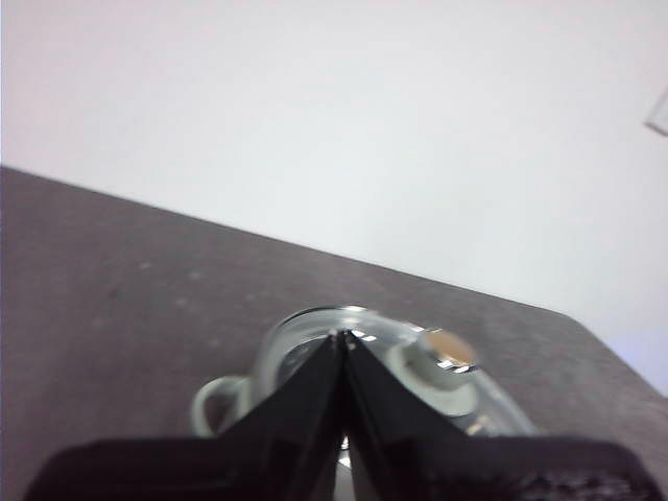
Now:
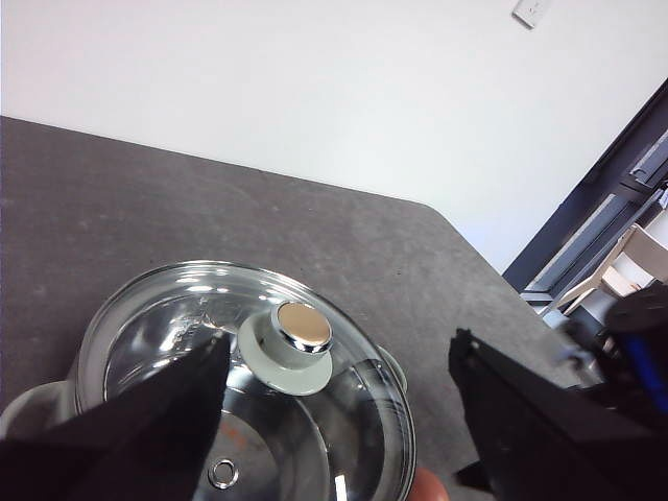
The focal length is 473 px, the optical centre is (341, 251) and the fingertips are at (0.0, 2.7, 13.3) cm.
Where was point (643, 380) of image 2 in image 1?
out of view
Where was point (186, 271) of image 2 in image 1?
[338, 316]
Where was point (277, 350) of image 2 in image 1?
[424, 368]
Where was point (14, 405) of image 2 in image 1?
[200, 395]
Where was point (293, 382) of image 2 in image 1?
[440, 402]
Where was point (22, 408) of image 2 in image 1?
[210, 394]
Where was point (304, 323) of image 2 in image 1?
[449, 348]
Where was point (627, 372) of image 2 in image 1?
out of view
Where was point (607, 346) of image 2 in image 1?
out of view
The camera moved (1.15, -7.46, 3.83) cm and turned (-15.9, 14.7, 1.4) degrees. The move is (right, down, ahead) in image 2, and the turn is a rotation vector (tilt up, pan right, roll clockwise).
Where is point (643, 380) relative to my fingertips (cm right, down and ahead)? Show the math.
In image 1: out of view, so can't triangulate
Depth by eye ≈ 29.3 cm
Right of the camera = (x - centre x) · depth / focal length = (643 - 341) · 29.3 / 473 = 18.7 cm
Down from the camera = (y - centre y) · depth / focal length = (380 - 251) · 29.3 / 473 = 8.0 cm
Offset = (right, down, depth) - fingertips = (18.7, 8.0, 29.3) - (0.0, 2.7, 13.3) = (18.7, 5.3, 16.0) cm
Would closing now pinch that exact spot? no
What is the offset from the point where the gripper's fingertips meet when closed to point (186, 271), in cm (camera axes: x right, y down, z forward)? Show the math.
In image 1: (338, 316)
Lens distortion: small
Corrected for the turn = (338, 316) rotated by (15.9, -14.7, -1.4) degrees = (213, 185)
Shift in y = 185 - 271 = -86 px
Pixels from centre = 185 - 251 = -66 px
Depth = (focal length · move down - pixels from centre · move ahead) / shift = (473 · (-7.46) - (-66) · 3.83) / (-86) = (-3528.58 - (-252.78)) / (-86) = -3275.8 / (-86) = 38.1 cm
Right of the camera = (x - centre x) · depth / focal length = (186 - 341) · 38.1 / 473 = -12.5 cm
Down from the camera = (y - centre y) · depth / focal length = (271 - 251) · 38.1 / 473 = 1.6 cm
Offset = (right, down, depth) - fingertips = (-12.5, 1.6, 38.1) - (0.0, 2.7, 13.3) = (-12.5, -1.1, 24.8) cm
Would closing now pinch that exact spot? no
